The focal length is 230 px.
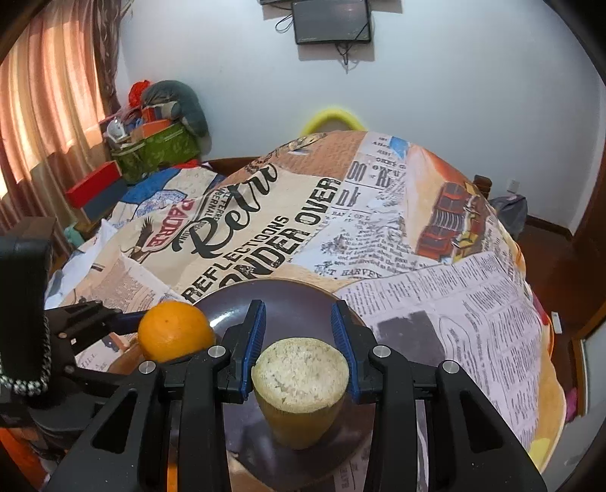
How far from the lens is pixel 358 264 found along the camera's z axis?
263 millimetres

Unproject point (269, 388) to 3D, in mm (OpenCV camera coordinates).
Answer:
(-9, 47, 71)

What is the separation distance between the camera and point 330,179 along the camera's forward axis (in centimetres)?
42.4

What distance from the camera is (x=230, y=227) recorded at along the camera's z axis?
1.207 feet

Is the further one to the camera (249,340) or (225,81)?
(225,81)

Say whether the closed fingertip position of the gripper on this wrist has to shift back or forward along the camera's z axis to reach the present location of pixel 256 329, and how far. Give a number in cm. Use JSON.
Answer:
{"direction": "back", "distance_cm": 3.6}

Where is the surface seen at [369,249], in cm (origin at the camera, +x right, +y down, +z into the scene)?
(9.0, -0.2, 27.9)

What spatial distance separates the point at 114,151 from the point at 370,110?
1755mm

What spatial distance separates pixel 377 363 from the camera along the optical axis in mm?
71

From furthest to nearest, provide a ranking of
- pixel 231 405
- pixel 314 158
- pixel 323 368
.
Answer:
pixel 314 158, pixel 231 405, pixel 323 368

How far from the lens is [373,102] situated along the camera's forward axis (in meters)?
1.05

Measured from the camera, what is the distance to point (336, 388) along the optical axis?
0.07 m

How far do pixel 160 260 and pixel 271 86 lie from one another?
4.284 ft

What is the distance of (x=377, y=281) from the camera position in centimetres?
23.8

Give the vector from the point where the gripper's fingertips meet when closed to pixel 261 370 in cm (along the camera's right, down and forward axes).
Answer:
(-1.3, 0.6, -5.3)

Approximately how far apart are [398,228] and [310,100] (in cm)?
118.9

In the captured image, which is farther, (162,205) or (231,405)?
(162,205)

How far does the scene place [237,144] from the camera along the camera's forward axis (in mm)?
1464

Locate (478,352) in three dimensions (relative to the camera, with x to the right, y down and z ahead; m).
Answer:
(0.176, 0.098, 0.159)

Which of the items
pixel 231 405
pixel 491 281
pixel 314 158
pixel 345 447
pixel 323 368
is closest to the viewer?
pixel 323 368

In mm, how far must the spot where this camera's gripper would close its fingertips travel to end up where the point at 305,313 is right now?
81

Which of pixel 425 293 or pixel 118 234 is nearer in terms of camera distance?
pixel 425 293

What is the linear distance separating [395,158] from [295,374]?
0.50 m

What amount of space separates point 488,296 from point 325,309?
0.20 meters

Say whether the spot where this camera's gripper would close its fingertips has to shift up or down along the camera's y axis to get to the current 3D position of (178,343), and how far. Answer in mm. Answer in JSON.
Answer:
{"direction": "down", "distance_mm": 30}

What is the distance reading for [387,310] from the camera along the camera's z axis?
20.7 centimetres

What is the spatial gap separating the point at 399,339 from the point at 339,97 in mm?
1313
